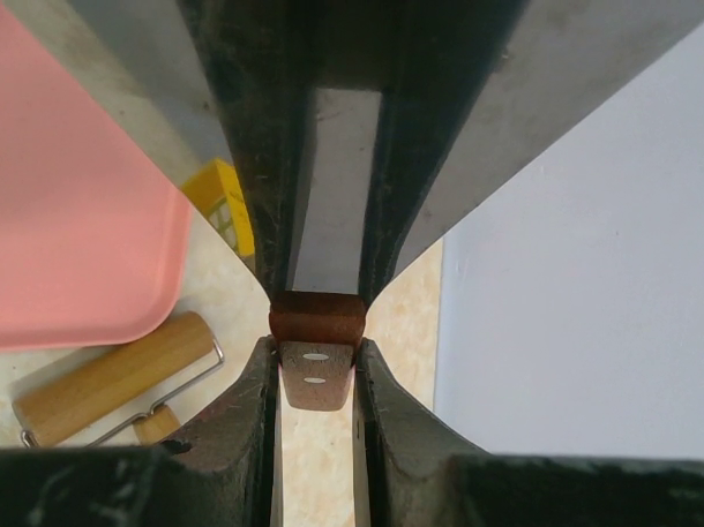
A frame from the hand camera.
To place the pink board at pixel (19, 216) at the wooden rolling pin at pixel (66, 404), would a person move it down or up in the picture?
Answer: down
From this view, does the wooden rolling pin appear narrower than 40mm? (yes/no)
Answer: yes
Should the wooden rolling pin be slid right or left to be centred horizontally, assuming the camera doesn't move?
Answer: right
